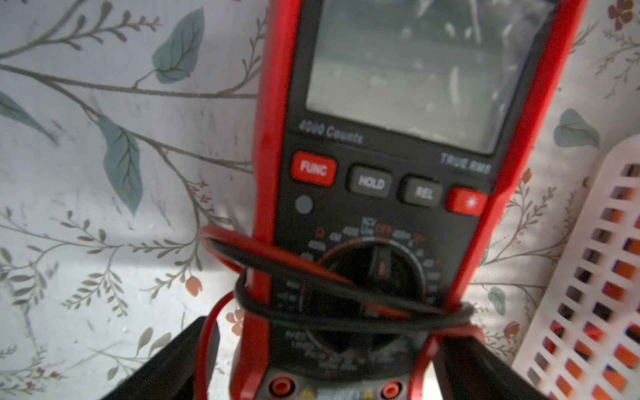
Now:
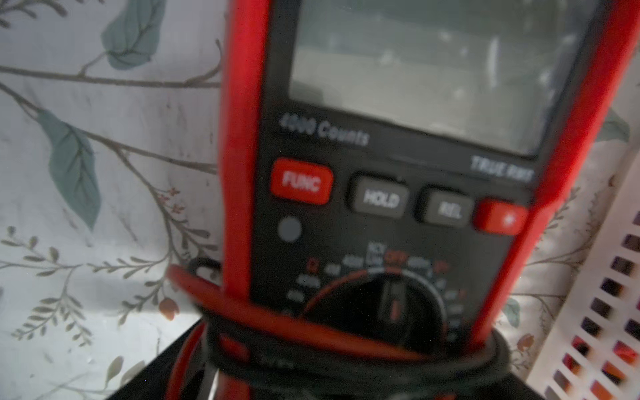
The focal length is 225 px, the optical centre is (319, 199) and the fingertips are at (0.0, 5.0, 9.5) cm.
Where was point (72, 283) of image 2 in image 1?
[115, 260]
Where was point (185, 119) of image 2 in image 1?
[215, 124]
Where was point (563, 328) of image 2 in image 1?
[543, 314]
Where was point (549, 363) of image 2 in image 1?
[532, 347]
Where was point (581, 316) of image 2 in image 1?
[558, 303]
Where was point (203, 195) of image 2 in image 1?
[227, 188]
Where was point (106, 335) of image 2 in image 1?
[140, 308]
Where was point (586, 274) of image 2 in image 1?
[562, 265]
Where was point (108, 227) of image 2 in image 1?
[148, 214]
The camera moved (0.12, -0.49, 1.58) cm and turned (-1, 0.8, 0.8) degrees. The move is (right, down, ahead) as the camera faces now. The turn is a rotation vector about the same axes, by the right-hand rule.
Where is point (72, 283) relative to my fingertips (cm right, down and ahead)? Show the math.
Same point in image 1: (115, 260)
Lens distortion: small
Corrected for the turn = (115, 260) rotated by (1, -0.8, -0.8) degrees = (111, 259)
Parallax in x = 111 - 72 = 39 px
Pixels from centre = 111 - 319 = -208 px
Depth = (focal length * move right - pixels from centre * move ahead) / parallax = (225 * 0.12 - (-208) * 1.58) / 39 = (27 - (-328.64)) / 39 = 355.64 / 39 = 9.1 cm
Right of the camera: about -10.1 cm
Down from the camera: about 3.2 cm
From the fingertips = (right, down, depth) - fingertips = (-10.1, 3.2, 9.1) - (0.0, 5.0, 9.5) = (-10.1, -1.8, -0.4) cm
Would the fingertips close on that exact spot? no
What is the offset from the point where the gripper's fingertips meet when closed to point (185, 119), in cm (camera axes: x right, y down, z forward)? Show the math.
Same point in image 1: (215, 124)
Lens distortion: small
Corrected for the turn = (215, 124) rotated by (1, -0.8, -0.8) degrees = (209, 121)
Parallax in x = 209 - 185 = 24 px
Pixels from centre = 209 - 319 = -110 px
Depth = (focal length * move right - pixels from centre * move ahead) / parallax = (225 * 0.12 - (-110) * 1.58) / 24 = (27 - (-173.8)) / 24 = 200.8 / 24 = 8.4 cm
Right of the camera: about -5.0 cm
Down from the camera: about -2.8 cm
From the fingertips = (right, down, depth) - fingertips = (-5.0, -2.8, 8.4) - (0.0, 5.0, 9.5) = (-5.0, -7.8, -1.1) cm
Would the fingertips close on that exact spot? no
